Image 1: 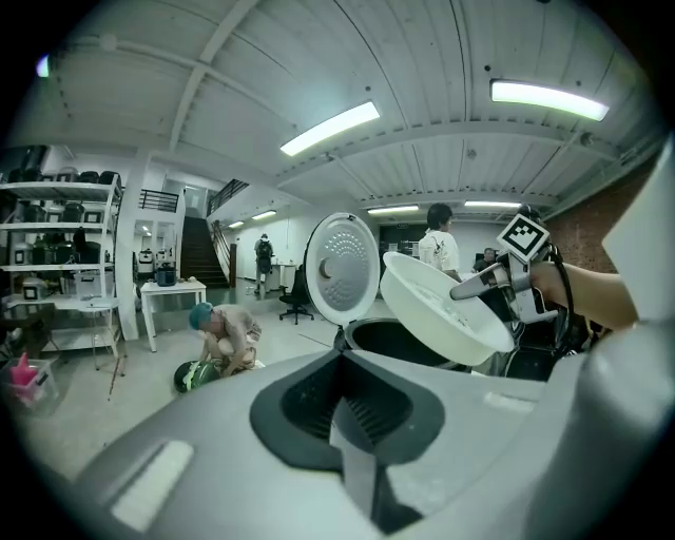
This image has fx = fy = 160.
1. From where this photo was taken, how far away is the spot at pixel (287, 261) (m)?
4.4 meters
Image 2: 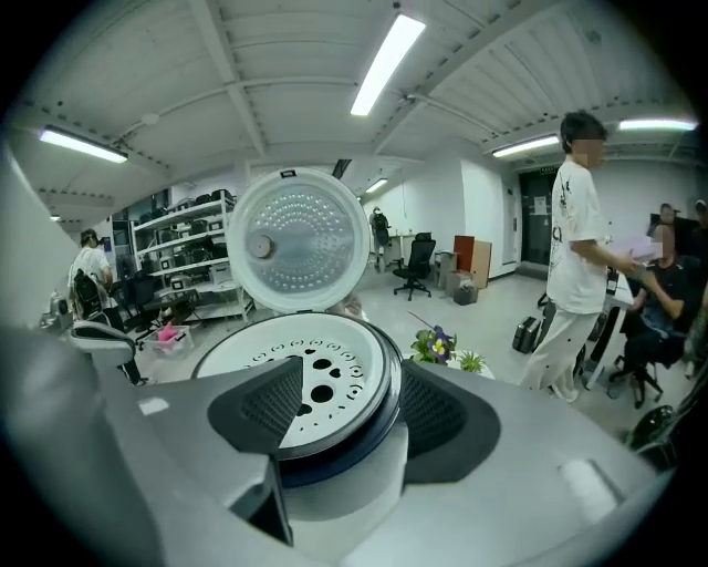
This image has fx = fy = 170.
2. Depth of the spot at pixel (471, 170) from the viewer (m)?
2.3 meters
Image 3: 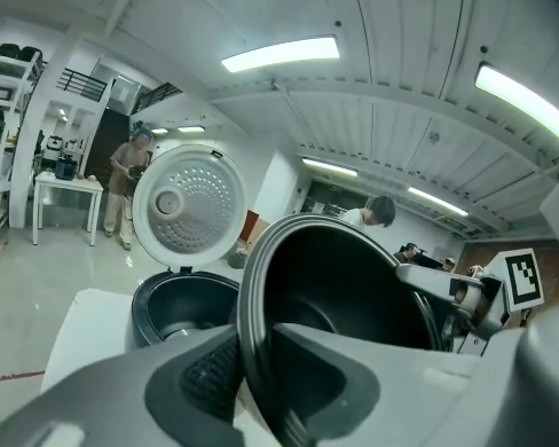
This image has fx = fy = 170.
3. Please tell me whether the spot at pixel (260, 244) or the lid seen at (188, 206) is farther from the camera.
the lid seen at (188, 206)
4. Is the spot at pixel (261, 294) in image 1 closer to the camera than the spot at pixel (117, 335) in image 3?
no
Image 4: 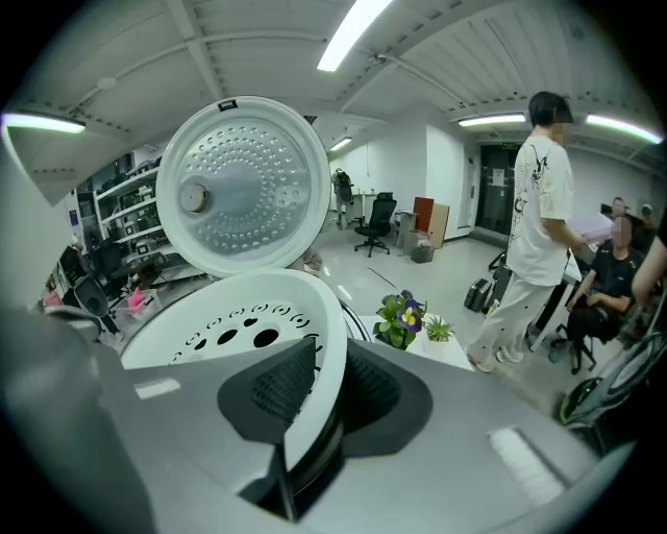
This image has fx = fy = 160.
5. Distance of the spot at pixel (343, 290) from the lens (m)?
1.9 meters
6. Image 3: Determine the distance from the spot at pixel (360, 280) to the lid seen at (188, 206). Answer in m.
0.3 meters
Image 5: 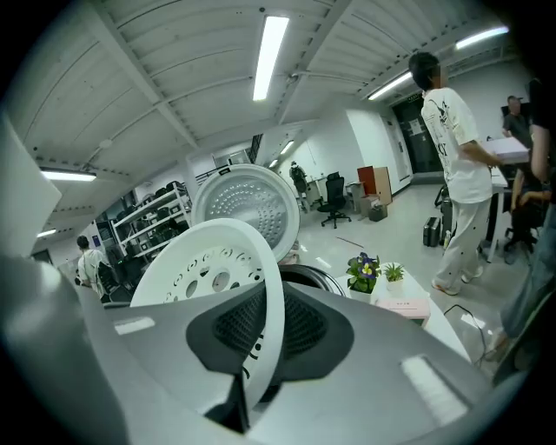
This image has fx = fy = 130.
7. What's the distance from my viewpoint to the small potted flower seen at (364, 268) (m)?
0.3 meters
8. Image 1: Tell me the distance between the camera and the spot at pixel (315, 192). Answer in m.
3.6 meters
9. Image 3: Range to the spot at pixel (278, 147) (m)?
3.5 meters
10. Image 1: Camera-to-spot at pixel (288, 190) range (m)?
3.3 meters
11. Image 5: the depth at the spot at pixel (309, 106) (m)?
2.6 meters
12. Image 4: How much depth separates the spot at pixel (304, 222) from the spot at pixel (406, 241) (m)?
2.5 meters
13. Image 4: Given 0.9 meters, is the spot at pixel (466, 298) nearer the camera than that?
no
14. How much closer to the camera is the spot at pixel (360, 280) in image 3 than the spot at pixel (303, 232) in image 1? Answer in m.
4.0 meters
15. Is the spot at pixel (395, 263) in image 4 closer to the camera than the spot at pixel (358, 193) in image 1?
yes
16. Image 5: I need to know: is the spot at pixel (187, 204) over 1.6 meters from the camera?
yes
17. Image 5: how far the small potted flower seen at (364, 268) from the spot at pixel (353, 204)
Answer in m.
3.0 meters
